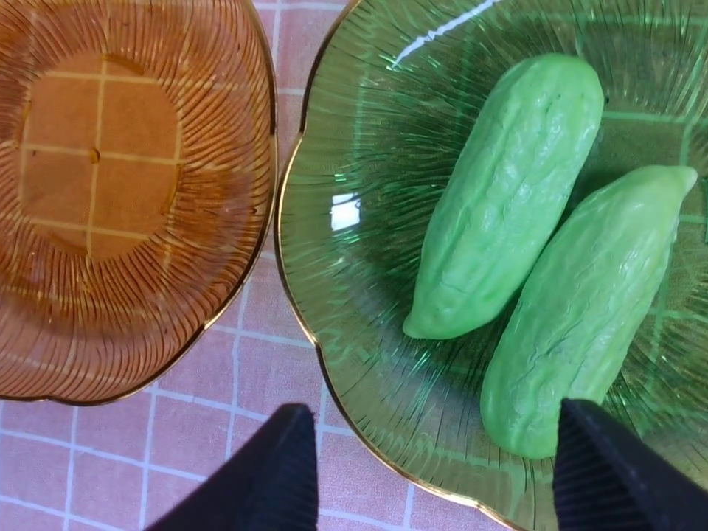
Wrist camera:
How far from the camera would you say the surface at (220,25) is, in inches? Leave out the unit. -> 12.7
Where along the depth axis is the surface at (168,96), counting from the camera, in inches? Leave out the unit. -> 13.8
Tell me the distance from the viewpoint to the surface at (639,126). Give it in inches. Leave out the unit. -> 10.7
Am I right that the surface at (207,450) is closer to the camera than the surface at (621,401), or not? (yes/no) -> no
